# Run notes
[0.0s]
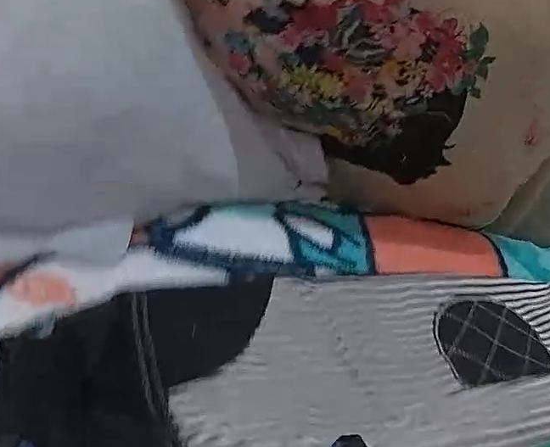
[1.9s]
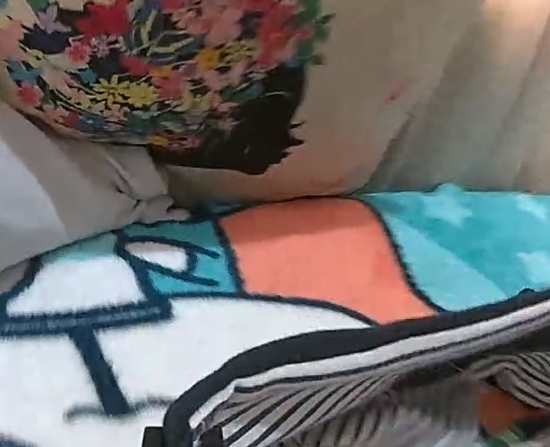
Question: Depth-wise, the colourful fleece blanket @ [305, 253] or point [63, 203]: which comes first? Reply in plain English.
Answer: It's point [63, 203].

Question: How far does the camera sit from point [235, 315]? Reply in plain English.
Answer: About 29.1 cm from the camera.

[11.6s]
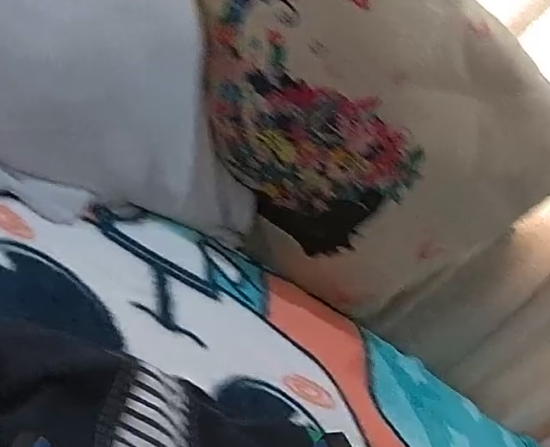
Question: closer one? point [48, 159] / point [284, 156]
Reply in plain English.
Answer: Point [48, 159] is the nearer one.

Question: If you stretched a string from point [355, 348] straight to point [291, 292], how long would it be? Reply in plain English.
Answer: 8.2 cm

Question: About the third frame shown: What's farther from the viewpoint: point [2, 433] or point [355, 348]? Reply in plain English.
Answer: My answer is point [355, 348].

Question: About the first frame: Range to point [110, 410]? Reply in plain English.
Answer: Point [110, 410] sits about 20.4 cm away.

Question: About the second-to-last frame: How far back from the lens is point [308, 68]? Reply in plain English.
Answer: The camera is 26.6 cm from point [308, 68].

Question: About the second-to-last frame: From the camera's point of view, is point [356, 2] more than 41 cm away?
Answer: no

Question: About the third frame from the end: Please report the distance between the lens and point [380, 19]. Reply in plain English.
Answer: About 26.9 cm from the camera.

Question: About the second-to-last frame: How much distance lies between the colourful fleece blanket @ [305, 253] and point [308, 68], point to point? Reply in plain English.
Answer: Looks like 13.0 cm.

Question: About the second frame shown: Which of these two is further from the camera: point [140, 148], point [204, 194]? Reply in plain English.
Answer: That would be point [204, 194].

